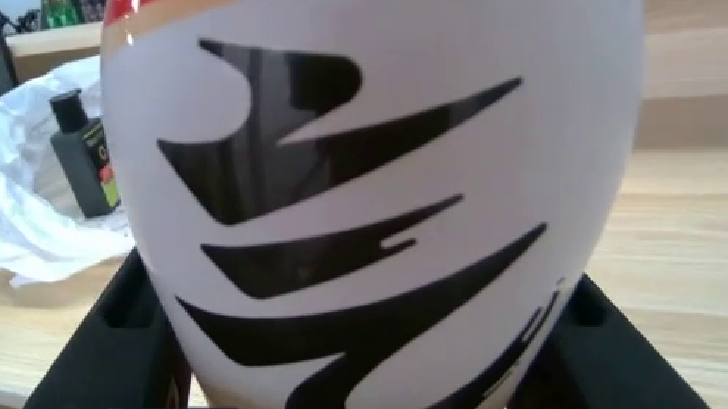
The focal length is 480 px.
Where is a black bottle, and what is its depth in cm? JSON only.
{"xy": [80, 144], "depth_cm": 51.7}
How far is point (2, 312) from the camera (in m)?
0.427
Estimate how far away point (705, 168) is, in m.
0.414
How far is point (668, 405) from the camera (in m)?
0.067
